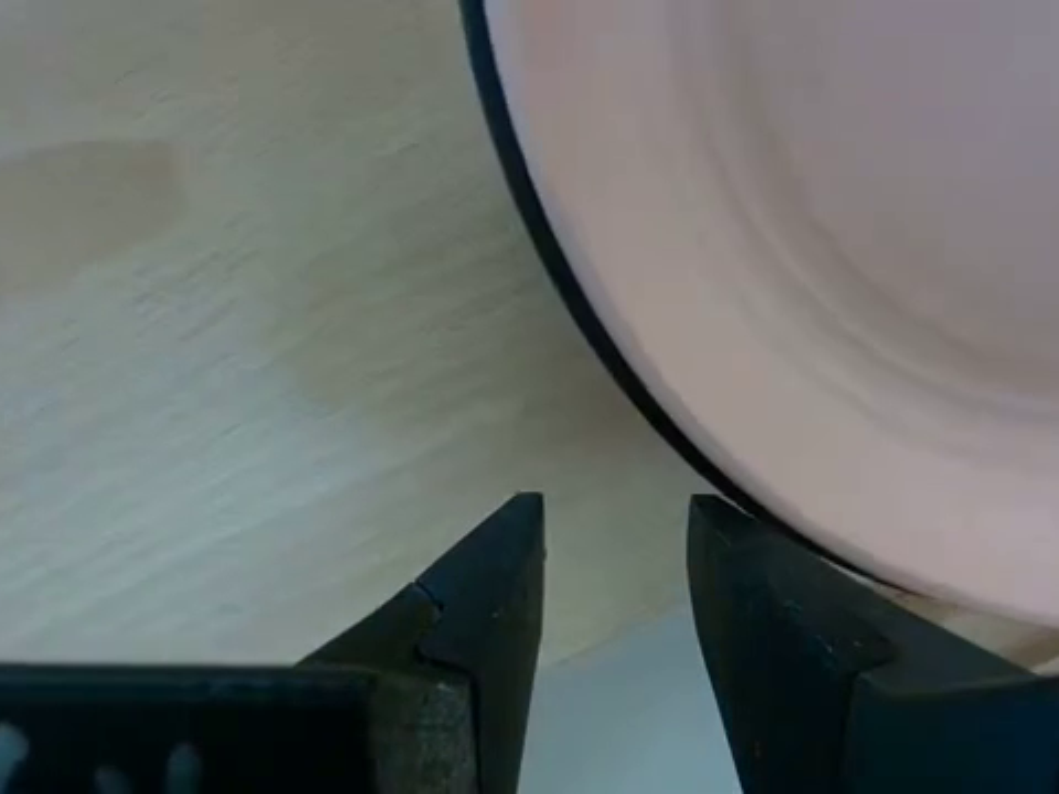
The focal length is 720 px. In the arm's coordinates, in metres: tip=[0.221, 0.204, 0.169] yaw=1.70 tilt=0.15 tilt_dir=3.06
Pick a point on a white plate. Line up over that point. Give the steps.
White plate: at (1013, 252)
Where the gripper would land: (607, 467)
Offset right in the picture ≈ 0.070 m
Offset up in the picture ≈ 0.041 m
Picture right, in the arm's axes = (cos(yaw), sin(yaw)) = (cos(1.70), sin(1.70)) = (-0.129, 0.992)
Picture up, in the arm's axes = (-sin(yaw), cos(yaw)) = (-0.992, -0.129)
Move = offset right × picture right + offset up × picture up = 0.070 × (-0.129, 0.992) + 0.041 × (-0.992, -0.129) = (-0.050, 0.064) m
Goal = tip + move = (0.221, 0.204) + (-0.050, 0.064) = (0.171, 0.268) m
Length of the move = √((-0.050)² + 0.064²) = 0.081 m
Lined up already (within 0.02 m)? 0.081 ≥ 0.02, so no
